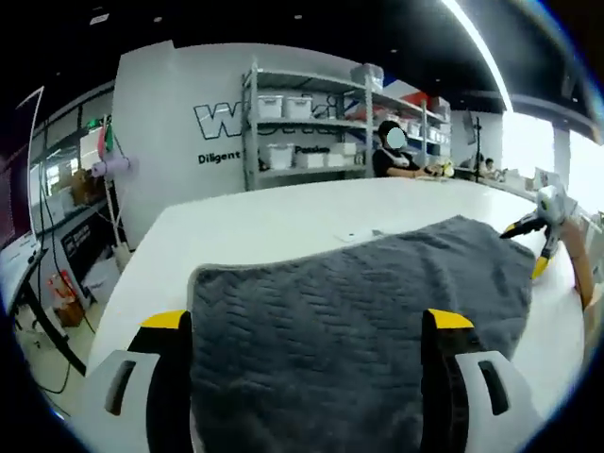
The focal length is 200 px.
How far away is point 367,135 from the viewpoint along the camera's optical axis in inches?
92.80

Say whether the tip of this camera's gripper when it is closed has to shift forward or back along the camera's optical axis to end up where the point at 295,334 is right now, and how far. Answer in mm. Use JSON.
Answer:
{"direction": "forward", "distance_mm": 57}

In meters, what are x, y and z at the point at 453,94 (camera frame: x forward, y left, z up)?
(3.266, -3.875, 3.439)

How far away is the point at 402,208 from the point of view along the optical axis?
0.59m

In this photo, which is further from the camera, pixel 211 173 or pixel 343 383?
pixel 211 173

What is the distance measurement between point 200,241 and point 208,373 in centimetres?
32.6

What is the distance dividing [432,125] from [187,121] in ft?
17.05

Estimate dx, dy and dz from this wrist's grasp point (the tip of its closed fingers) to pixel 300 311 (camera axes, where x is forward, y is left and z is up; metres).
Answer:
(0.087, 0.003, -0.046)

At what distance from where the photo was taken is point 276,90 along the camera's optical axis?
86.93 inches

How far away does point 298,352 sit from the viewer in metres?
0.16

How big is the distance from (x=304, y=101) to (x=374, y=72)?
1.38 metres

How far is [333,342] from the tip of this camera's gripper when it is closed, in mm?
84

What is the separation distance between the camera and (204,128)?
199.7 cm

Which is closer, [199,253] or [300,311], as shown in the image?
[300,311]

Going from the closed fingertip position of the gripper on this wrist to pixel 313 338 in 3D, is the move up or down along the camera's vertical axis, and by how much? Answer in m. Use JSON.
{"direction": "down", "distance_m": 0.060}

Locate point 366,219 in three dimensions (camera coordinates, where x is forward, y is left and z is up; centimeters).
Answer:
(50.4, -15.9, 1.8)

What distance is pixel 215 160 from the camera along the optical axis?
2203mm

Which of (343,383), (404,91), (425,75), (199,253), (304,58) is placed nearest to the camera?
(343,383)

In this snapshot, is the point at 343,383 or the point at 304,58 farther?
the point at 304,58

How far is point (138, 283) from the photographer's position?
24.7 cm

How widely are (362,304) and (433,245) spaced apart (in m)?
0.23

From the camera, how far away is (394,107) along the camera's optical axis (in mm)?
2951

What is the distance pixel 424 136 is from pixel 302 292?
387.7 cm

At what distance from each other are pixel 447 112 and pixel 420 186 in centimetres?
487.8

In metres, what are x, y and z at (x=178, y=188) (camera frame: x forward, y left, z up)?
(2.025, 1.511, 0.457)

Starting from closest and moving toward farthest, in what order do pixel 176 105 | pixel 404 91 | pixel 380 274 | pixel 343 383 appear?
pixel 343 383 < pixel 380 274 < pixel 176 105 < pixel 404 91

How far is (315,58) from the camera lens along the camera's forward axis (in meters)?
2.28
